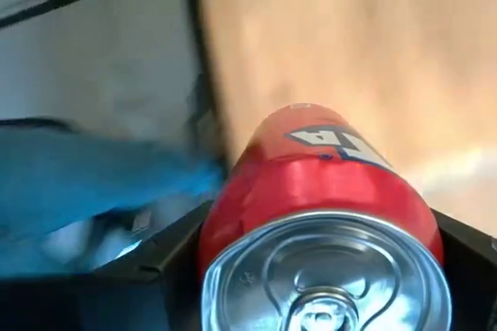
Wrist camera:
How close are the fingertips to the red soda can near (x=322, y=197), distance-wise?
0.037 meters
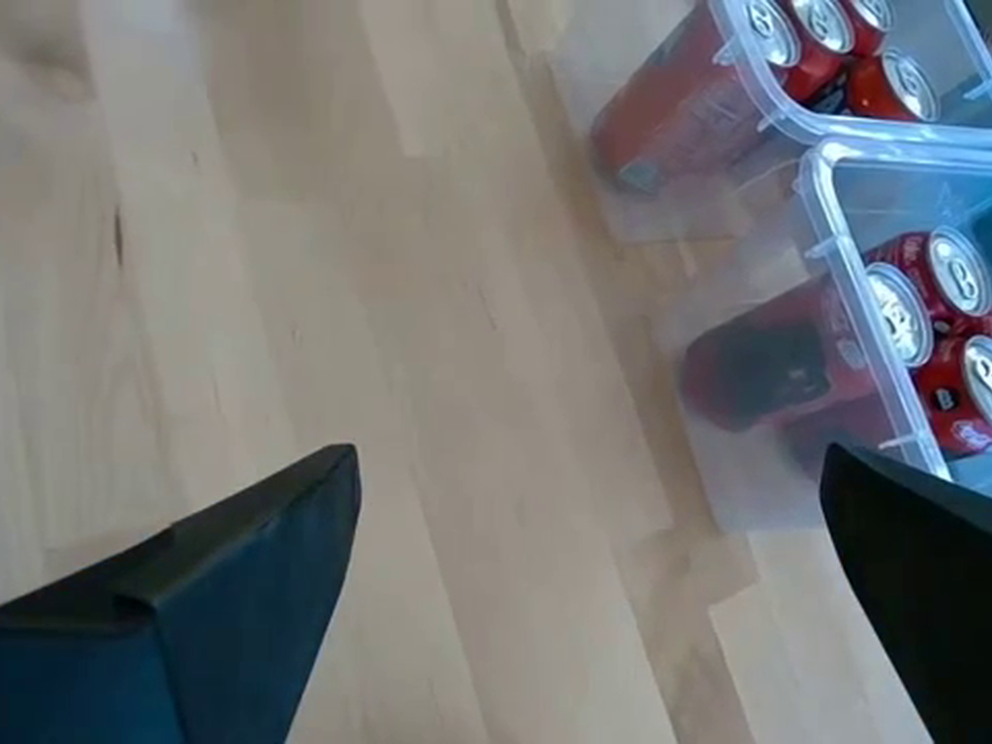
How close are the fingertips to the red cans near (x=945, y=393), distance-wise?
0.312 meters
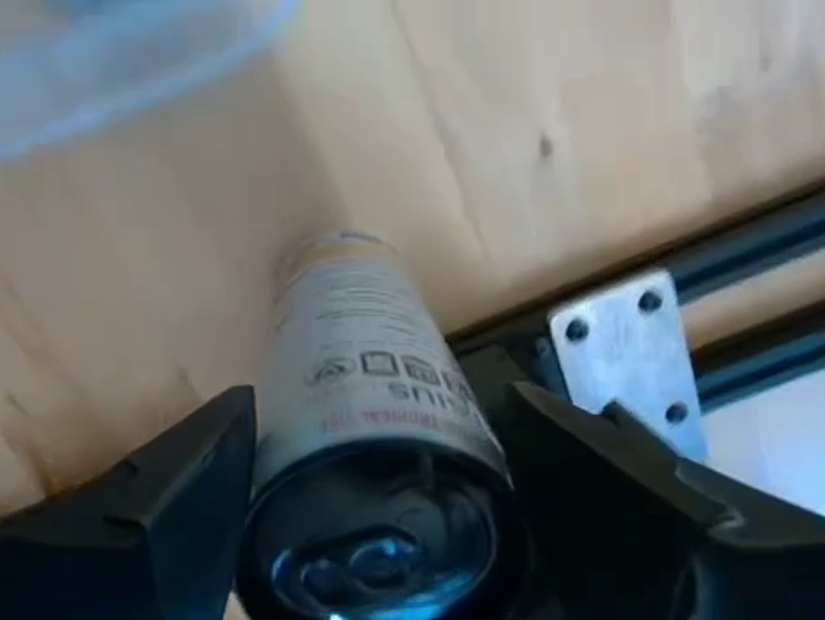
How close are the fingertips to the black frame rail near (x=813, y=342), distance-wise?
0.245 meters
